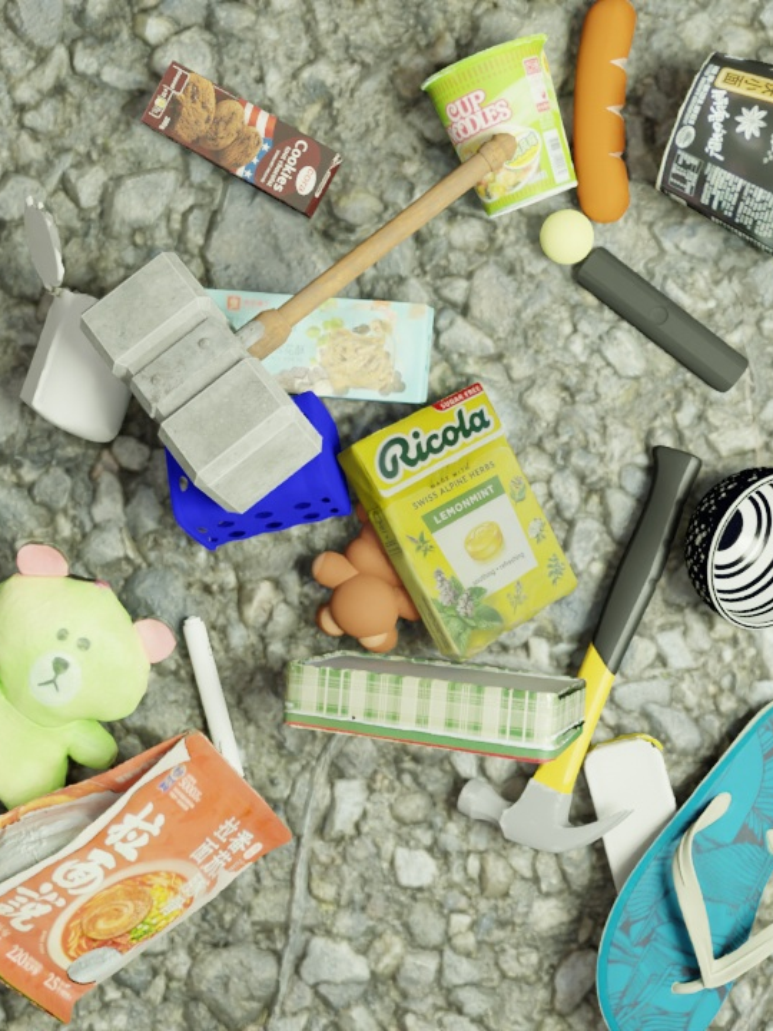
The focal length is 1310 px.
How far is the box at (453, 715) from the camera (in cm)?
95.5
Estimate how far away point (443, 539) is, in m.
0.956
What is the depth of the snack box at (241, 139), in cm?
99.5
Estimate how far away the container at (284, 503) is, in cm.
97.5
